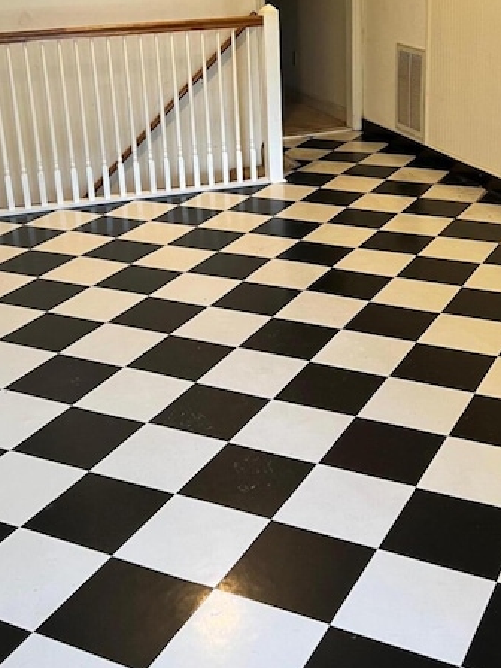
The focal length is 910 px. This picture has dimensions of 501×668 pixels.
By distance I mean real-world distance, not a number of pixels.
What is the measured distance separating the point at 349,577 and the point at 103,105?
4595 millimetres

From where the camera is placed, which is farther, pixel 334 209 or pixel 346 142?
pixel 346 142

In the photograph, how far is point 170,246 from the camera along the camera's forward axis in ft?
13.8

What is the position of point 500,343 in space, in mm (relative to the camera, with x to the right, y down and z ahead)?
(871, 30, 3187)

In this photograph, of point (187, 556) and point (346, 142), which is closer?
point (187, 556)

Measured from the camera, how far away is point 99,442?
271cm

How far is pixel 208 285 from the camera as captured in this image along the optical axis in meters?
3.75

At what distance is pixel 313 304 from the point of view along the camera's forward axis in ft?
11.6

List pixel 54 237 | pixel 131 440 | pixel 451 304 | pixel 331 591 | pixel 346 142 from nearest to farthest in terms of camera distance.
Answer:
pixel 331 591
pixel 131 440
pixel 451 304
pixel 54 237
pixel 346 142

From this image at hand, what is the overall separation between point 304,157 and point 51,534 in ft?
12.3

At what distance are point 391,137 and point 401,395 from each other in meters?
3.36

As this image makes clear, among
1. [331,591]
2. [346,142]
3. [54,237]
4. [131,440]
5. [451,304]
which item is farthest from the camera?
[346,142]

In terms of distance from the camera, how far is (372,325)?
335cm

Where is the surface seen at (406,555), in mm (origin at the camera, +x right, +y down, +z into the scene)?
(365, 512, 2207)

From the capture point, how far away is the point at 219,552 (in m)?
2.25

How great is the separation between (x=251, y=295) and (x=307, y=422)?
99 cm

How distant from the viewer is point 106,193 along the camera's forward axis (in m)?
5.02

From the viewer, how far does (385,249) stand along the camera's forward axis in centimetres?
407

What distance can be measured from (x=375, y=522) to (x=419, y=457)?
1.06 feet

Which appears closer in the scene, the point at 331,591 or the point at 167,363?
the point at 331,591

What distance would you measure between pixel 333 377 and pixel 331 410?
0.68 ft

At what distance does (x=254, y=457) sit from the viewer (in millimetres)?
2606

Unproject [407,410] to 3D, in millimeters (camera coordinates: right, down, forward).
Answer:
(477, 228, 2801)
